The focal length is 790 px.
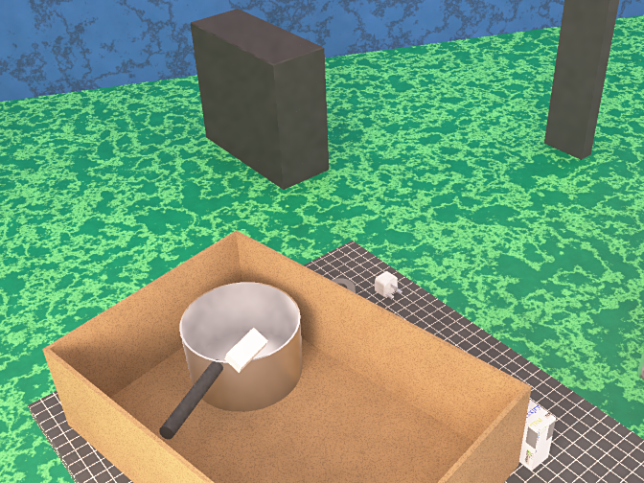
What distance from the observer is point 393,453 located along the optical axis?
3.975 ft

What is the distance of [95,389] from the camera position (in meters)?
1.117

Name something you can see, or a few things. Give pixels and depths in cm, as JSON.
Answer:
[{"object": "block", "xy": [245, 350], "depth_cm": 120.1}, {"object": "plug", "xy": [386, 285], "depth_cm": 149.9}, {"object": "pot", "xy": [222, 331], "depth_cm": 142.7}]

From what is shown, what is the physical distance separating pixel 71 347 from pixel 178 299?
0.211 meters

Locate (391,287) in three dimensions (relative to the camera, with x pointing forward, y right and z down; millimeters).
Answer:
(1507, 133, 87)

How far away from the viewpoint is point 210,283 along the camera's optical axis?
1414mm

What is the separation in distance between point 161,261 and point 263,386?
146.4 centimetres

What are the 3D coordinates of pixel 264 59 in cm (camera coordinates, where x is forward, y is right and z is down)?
(272.1, -20.1, -62.9)

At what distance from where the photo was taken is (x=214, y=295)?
1.377 metres

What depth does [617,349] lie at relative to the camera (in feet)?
7.311

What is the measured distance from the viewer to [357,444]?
1229 mm

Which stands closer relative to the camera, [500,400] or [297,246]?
[500,400]

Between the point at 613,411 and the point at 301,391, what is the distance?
1.090 m

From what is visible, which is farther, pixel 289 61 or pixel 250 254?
pixel 289 61

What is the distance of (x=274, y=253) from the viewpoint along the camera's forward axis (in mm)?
1362

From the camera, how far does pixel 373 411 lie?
128.2 cm

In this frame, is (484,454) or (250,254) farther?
(250,254)

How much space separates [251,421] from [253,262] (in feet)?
0.962
